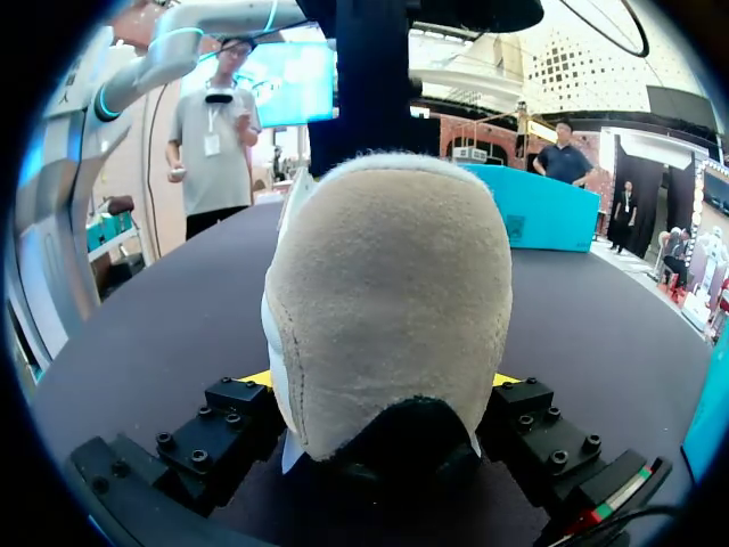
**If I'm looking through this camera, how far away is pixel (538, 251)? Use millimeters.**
About 376 mm.

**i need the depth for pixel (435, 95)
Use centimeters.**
It's about 463.9 cm away.

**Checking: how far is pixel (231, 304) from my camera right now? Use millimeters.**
209 mm or so.

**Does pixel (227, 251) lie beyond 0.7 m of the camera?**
Nope.

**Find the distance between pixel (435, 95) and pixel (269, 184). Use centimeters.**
Roughly 458.3 cm.

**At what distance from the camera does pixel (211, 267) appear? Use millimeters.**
The camera is 291 mm from pixel (211, 267).

